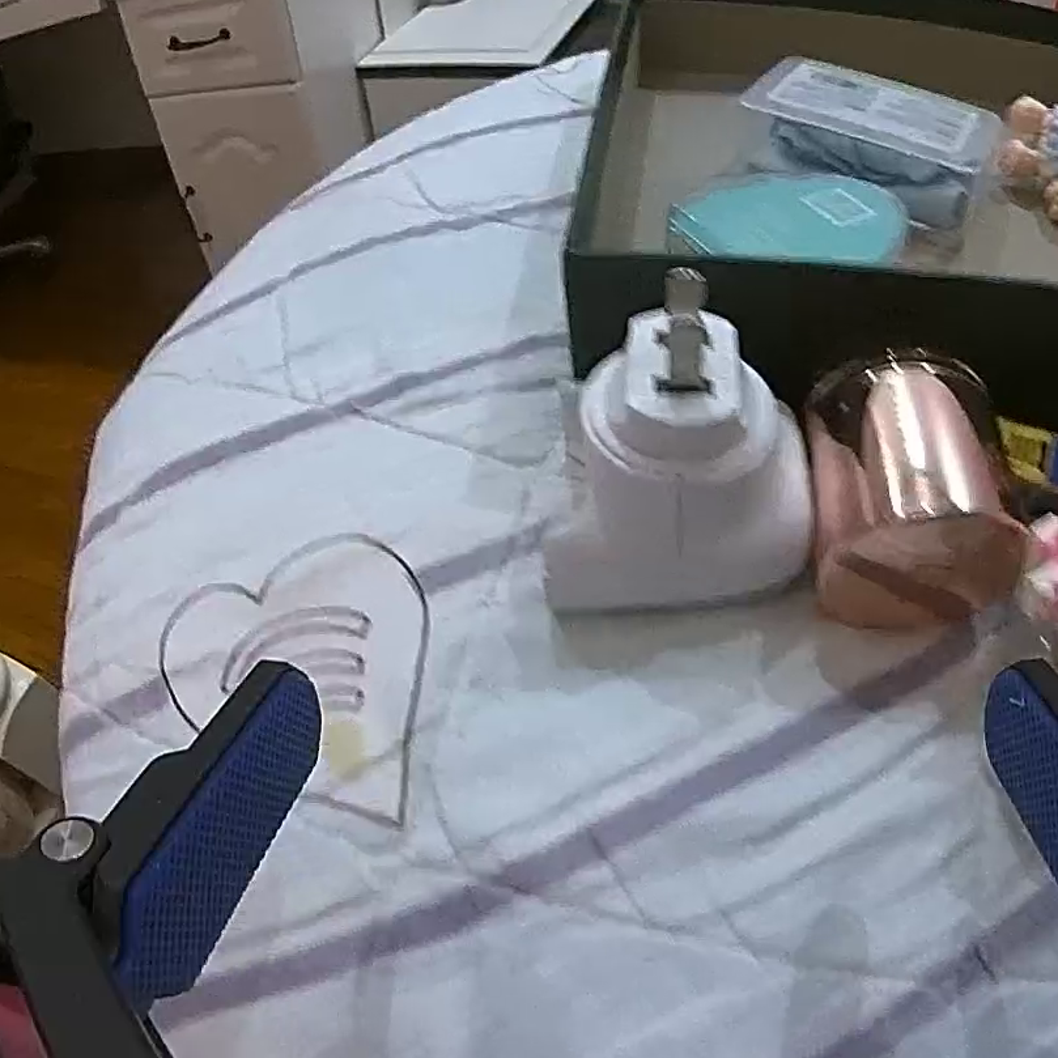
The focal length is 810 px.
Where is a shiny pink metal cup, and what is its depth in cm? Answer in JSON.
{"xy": [922, 539], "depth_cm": 14.5}
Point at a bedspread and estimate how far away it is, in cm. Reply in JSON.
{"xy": [667, 939], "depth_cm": 12.1}
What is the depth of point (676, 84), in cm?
34.1
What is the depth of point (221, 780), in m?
0.078
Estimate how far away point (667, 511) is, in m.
0.149
